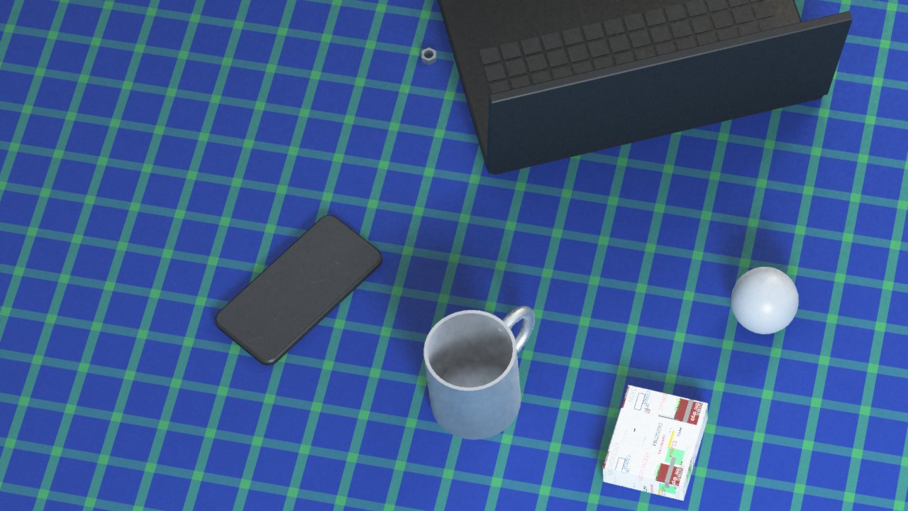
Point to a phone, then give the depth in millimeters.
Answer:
[298,289], 2895 millimeters

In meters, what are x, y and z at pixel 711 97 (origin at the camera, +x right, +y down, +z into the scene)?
(0.221, -0.136, 2.894)

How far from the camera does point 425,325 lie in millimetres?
2879

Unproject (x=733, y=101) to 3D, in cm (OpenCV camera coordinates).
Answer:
(24.3, -13.3, 292.1)

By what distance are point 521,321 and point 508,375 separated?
12.4 cm

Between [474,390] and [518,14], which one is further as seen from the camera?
[518,14]

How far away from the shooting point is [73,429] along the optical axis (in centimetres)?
284.7

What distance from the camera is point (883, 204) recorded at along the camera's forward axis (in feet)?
9.56

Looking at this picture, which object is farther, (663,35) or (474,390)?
(663,35)

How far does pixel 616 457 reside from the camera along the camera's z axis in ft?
9.09

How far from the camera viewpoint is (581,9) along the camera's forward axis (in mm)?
3026

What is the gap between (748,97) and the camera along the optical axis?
292.0 centimetres

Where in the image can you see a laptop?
[635,89]

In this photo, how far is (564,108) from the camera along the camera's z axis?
2.82 meters

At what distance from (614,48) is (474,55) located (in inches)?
4.91

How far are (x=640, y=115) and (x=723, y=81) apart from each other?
0.08 meters

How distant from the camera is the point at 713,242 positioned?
2904 millimetres

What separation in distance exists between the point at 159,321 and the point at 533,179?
13.71 inches
